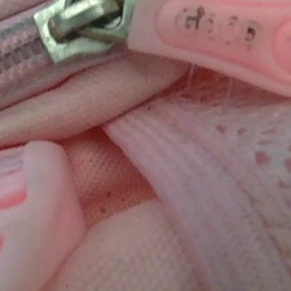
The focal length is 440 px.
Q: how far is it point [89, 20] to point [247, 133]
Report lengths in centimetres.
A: approx. 2.9 cm
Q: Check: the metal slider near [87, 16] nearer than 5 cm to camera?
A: no
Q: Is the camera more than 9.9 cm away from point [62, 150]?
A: no
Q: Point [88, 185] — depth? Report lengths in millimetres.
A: approx. 74 mm
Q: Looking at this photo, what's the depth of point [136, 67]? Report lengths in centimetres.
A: approx. 7.3 cm
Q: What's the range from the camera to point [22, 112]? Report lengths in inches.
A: approx. 2.8 in
